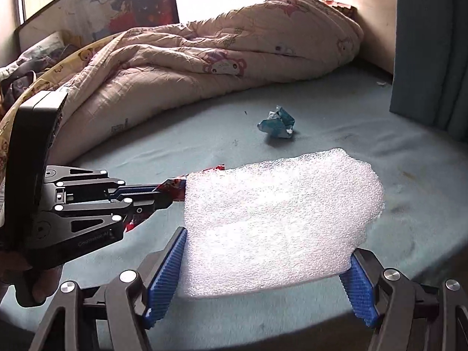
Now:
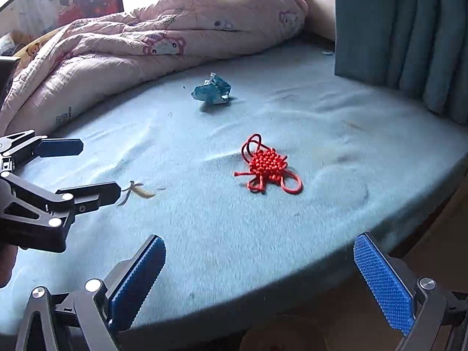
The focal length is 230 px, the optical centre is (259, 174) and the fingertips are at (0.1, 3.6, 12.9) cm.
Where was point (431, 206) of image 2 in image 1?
[464, 257]
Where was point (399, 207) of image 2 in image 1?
[437, 259]
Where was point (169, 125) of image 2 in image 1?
[234, 155]
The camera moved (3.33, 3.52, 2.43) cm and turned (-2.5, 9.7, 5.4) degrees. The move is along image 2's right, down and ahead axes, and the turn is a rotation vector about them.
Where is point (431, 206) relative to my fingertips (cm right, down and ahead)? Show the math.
Same point in image 1: (464, 257)
Lens distortion: too large to triangulate
Estimated depth ≈ 21.2 cm
Right of the camera ≈ 20.3 cm
Down from the camera ≈ 3.8 cm
From the fingertips = (right, down, depth) − fingertips = (20.3, 3.8, 21.2) − (0.1, 3.6, 12.9) = (20.2, 0.2, 8.3) cm
If I closed now, would that point be between the fingertips? no
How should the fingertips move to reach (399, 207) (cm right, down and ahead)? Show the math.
Same point in image 1: (437, 259)
Lens distortion: too large to triangulate
Estimated depth ≈ 19.3 cm
Right of the camera ≈ 13.8 cm
Down from the camera ≈ 3.3 cm
From the fingertips = (right, down, depth) − fingertips = (13.8, 3.3, 19.3) − (0.1, 3.6, 12.9) = (13.7, -0.3, 6.4) cm
If I closed now, would that point be between the fingertips? no
